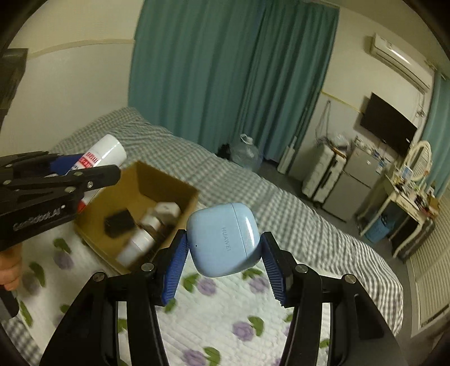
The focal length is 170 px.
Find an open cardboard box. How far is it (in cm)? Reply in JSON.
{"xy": [166, 180], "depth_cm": 37.7}
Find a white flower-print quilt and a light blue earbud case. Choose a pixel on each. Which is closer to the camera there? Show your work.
White flower-print quilt: pixel (225, 310), depth ≈ 28.1 cm
Light blue earbud case: pixel (222, 239), depth ≈ 9.5 cm
Comparison: 9.5 < 28.1
Closer: light blue earbud case
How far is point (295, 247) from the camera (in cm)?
39.0
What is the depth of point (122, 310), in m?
0.224
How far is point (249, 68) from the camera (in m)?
1.785
